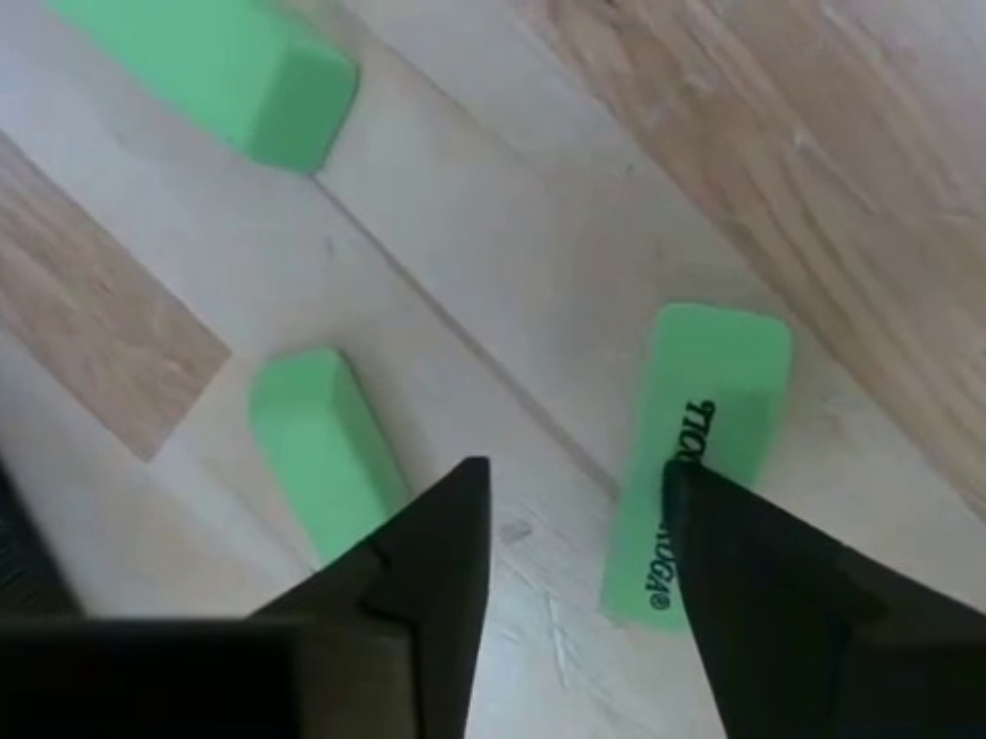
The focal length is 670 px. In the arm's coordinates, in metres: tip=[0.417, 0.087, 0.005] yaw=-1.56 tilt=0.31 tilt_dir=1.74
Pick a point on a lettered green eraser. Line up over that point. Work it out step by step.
Lettered green eraser: pixel (724, 376)
Spot straight below the gripper: (598, 447)
Error right in the image ≈ 0.020 m
Error up in the image ≈ 0.020 m
Image right, in the arm's axes = (cos(yaw), sin(yaw)) = (cos(-1.56), sin(-1.56)) = (0.011, -1.000)
Image up, in the arm's axes = (-sin(yaw), cos(yaw)) = (1.000, 0.011)
Move = error right × image right + error up × image up = 0.020 × (0.011, -1.000) + 0.020 × (1.000, 0.011) = (0.020, -0.020) m
New position = tip + move = (0.417, 0.087) + (0.020, -0.020) = (0.437, 0.067) m
Distance to move = √(0.020² + (-0.020)²) = 0.028 m
Lined up already (within 0.02 m)? 0.028 ≥ 0.02, so no
